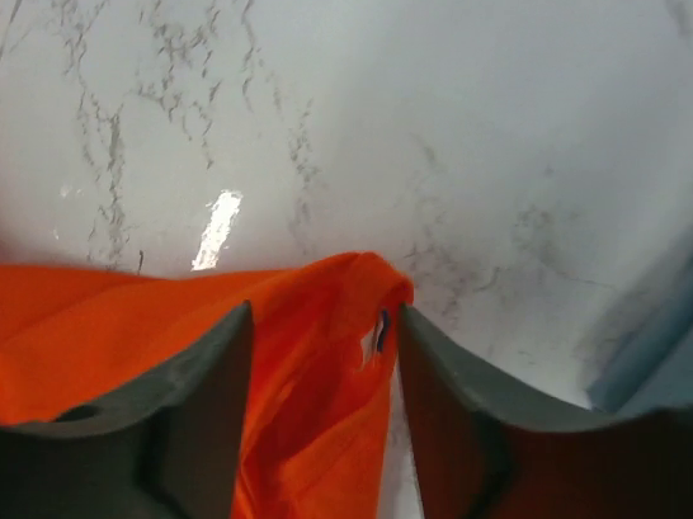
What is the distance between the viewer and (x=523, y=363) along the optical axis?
0.218m

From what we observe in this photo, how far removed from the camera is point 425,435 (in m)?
0.108

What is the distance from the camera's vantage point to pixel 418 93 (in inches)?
8.51

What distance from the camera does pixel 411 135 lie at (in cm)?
21.8

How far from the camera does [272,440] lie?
0.698ft

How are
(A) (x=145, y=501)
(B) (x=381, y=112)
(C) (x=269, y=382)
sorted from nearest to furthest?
(A) (x=145, y=501) → (C) (x=269, y=382) → (B) (x=381, y=112)

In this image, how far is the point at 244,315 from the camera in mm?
138

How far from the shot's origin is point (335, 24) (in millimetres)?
219

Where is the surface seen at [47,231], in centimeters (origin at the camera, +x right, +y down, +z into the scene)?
(-15.4, -1.4, 24.9)

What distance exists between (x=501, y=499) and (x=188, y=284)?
0.193 m

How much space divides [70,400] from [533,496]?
22.7 centimetres

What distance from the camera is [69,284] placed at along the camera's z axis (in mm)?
240

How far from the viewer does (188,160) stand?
0.234 metres

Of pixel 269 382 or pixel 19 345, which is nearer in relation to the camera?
pixel 269 382

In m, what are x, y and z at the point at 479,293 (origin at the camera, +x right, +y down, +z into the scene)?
(0.058, 0.015, 0.219)

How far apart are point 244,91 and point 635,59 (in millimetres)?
167

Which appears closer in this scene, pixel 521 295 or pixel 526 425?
pixel 526 425

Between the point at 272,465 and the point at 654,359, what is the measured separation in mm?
154

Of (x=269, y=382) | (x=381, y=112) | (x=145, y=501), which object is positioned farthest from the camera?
(x=381, y=112)

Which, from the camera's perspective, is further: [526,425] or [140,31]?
[140,31]

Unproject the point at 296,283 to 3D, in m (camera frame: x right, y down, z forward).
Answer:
(-0.019, 0.009, 0.192)

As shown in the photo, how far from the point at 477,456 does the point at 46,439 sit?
5.4cm

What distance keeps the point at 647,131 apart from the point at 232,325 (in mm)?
184
